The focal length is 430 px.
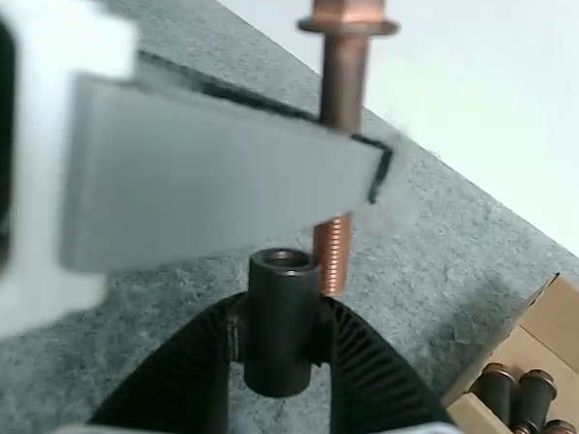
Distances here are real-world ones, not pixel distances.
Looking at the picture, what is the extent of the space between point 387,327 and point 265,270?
7.18 inches

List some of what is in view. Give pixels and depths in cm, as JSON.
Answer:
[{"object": "black cylindrical sleeve", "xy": [280, 315], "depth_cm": 10.7}]

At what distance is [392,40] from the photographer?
46.2 cm

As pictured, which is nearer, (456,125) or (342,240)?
(342,240)

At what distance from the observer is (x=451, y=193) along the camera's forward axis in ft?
1.373

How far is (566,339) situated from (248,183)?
0.305 meters

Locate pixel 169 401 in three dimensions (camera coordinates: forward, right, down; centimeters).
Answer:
(8.2, -2.2, 3.5)

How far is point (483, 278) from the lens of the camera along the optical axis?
33.6 cm

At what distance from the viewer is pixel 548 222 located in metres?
0.418

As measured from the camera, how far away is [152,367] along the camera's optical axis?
90 mm

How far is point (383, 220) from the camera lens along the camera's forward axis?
13.79 inches

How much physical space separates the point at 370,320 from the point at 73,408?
162 mm

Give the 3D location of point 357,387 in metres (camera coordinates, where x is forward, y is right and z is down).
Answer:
(0.089, 0.014, 0.035)

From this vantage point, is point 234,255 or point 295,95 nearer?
point 234,255

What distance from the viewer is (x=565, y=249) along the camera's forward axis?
1.351 ft

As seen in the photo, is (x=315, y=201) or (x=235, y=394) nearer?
(x=315, y=201)

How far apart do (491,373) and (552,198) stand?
9.39 inches

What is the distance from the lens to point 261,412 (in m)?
0.203
